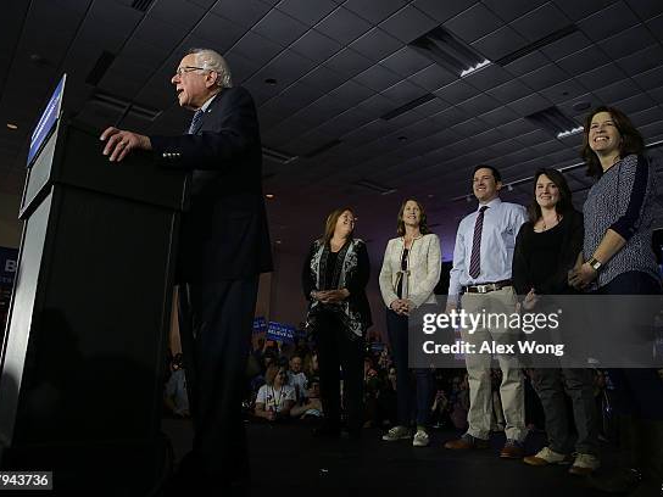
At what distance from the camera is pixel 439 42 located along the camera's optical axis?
5.21 meters

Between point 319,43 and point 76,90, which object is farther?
point 76,90

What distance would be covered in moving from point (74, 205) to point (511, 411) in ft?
6.73

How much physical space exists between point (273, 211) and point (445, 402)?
21.2 ft

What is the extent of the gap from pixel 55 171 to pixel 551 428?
2.00 m

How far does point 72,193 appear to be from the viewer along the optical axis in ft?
3.46

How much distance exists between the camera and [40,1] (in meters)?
4.77

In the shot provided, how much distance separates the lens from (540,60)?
5.34m

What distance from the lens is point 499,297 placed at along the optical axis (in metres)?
2.44

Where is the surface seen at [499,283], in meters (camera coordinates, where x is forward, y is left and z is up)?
(2.49, -0.87, -0.18)

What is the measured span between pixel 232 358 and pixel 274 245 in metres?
12.3

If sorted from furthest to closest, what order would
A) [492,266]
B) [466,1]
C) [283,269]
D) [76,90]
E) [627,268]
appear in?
[283,269], [76,90], [466,1], [492,266], [627,268]

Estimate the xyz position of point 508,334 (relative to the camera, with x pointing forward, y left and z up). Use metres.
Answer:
(2.28, -0.84, -0.41)

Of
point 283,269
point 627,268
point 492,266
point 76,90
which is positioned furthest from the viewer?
point 283,269

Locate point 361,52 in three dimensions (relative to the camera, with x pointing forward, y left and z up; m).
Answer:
(5.36, -0.33, 2.16)

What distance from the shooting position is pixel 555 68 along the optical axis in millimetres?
5472

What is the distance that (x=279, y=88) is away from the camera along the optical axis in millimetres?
6085

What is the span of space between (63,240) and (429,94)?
575 centimetres

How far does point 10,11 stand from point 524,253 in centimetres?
548

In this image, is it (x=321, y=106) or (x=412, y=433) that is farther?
(x=321, y=106)

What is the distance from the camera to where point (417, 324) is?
2834mm

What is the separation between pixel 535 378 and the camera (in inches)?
81.5

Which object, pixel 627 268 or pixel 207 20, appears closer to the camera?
pixel 627 268
